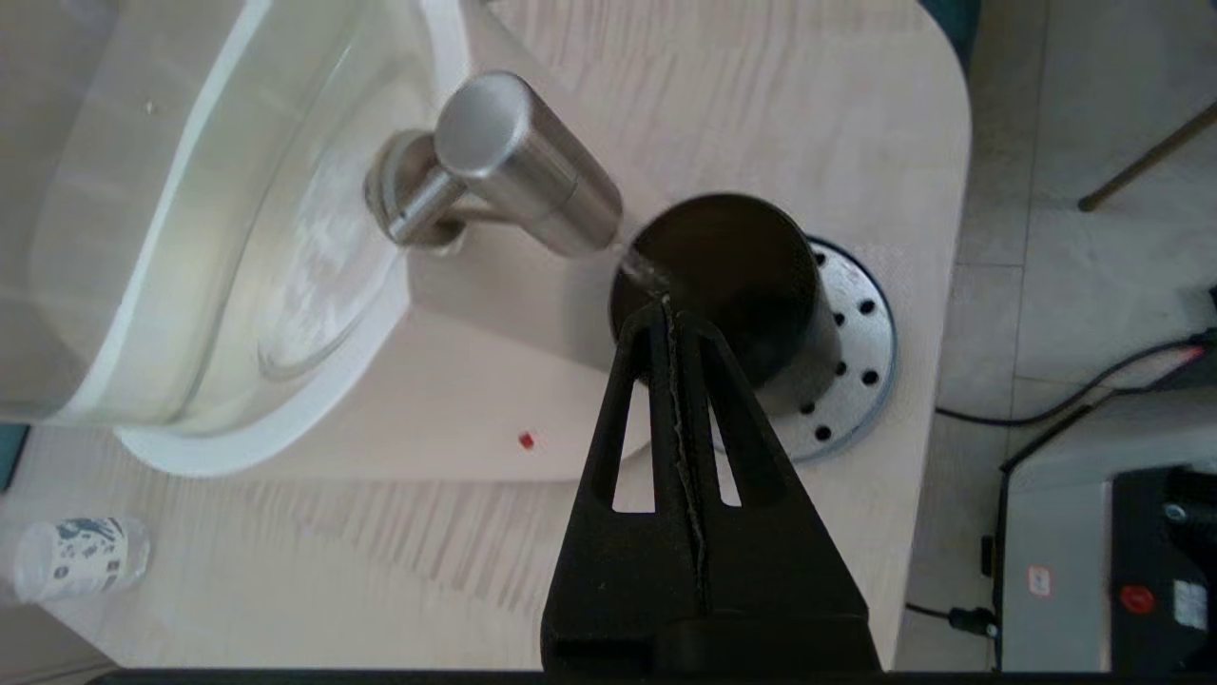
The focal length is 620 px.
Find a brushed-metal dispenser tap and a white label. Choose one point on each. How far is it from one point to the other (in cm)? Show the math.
Brushed-metal dispenser tap: at (522, 162), depth: about 12.8 cm
White label: at (80, 557), depth: about 54.8 cm
Gap across the image: about 50.6 cm
Depth gap = 54.8 - 12.8 = 42.0 cm
Total distance = sqrt(gap across the image^2 + depth gap^2) = sqrt(50.6^2 + 42.0^2) = 65.8 cm
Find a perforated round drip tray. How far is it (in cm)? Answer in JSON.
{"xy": [859, 334], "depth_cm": 30.3}
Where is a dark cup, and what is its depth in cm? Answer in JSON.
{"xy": [731, 276], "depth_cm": 21.7}
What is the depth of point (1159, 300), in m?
0.860
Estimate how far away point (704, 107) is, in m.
0.421
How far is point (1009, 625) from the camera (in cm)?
65.9
